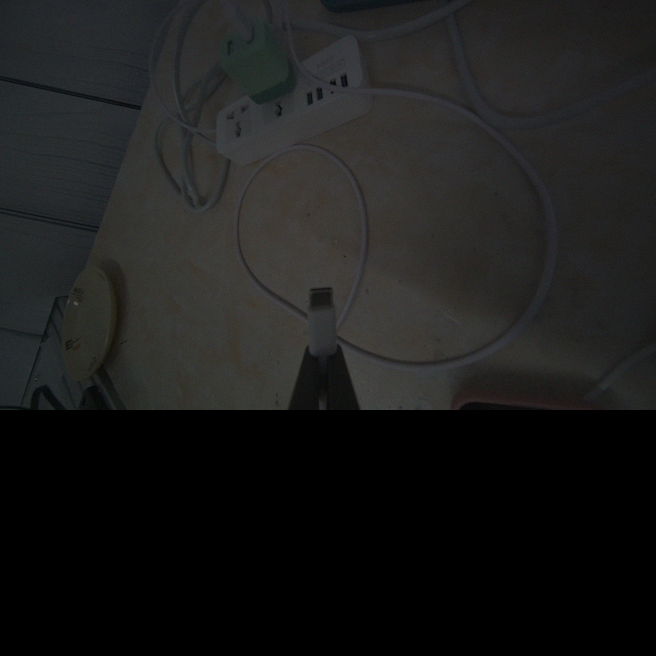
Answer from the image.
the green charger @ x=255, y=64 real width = 44 millimeters
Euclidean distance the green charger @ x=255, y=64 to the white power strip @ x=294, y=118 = 44 millimeters
